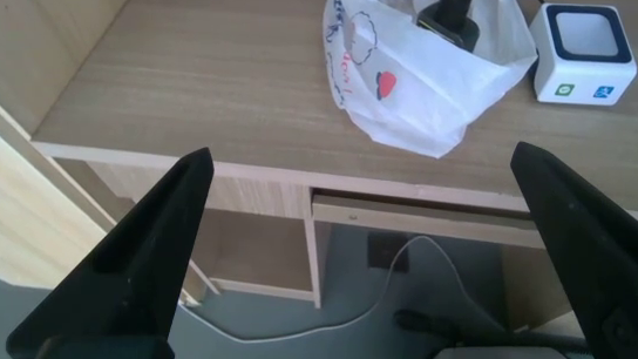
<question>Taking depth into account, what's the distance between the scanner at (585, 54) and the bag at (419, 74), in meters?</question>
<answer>The distance of the scanner at (585, 54) from the bag at (419, 74) is about 0.225 meters.</answer>
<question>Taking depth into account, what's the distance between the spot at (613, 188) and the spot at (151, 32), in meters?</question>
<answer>The distance of the spot at (613, 188) from the spot at (151, 32) is about 0.593 meters.</answer>
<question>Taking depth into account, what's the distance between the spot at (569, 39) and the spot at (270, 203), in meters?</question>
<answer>The distance of the spot at (569, 39) from the spot at (270, 203) is about 0.401 meters.</answer>
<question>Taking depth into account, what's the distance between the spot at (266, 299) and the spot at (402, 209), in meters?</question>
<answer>The distance of the spot at (266, 299) from the spot at (402, 209) is about 0.646 meters.</answer>
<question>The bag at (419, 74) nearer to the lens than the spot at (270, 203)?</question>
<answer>yes</answer>
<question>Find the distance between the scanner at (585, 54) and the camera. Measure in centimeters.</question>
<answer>From the lens, the scanner at (585, 54) is about 42.2 centimeters away.</answer>
